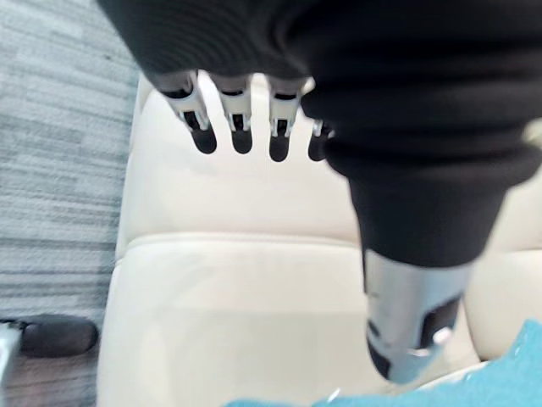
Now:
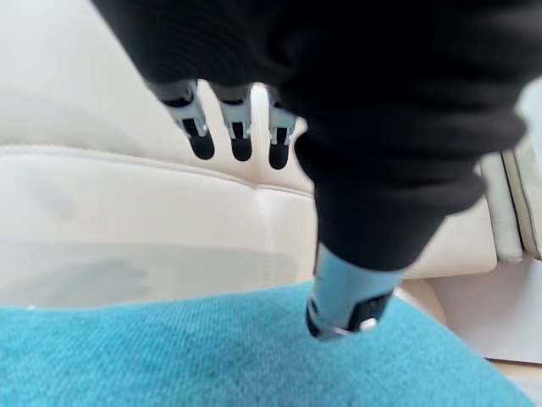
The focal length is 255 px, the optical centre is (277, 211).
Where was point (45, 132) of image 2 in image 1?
[208, 219]
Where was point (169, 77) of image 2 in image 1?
on the gripper
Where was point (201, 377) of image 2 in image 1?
out of view
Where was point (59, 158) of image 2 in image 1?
[218, 240]
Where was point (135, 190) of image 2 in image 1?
[273, 264]
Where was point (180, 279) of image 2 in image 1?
[313, 358]
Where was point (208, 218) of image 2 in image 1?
[334, 287]
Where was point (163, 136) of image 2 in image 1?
[293, 208]
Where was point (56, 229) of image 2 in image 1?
[215, 308]
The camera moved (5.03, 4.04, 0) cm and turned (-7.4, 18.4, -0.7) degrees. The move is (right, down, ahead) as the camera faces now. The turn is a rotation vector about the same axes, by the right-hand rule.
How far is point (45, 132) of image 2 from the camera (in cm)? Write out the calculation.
Match in image 1: (208, 219)
Lens distortion: small
Corrected for the turn = (208, 219) rotated by (7.4, -18.4, 0.7) degrees = (107, 183)
Shift in x = 107 - 45 = 62 px
Pixels from centre = 107 - 277 = -170 px
Depth = (focal length · move right - pixels from centre · move ahead) / shift = (255 · 5.03 - (-170) · 0) / 62 = (1282.65 - 0) / 62 = 1282.65 / 62 = 20.7 cm
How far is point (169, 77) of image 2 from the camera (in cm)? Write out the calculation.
Match in image 1: it moves with the camera, so can't triangulate
Depth by eye ≈ 7.3 cm
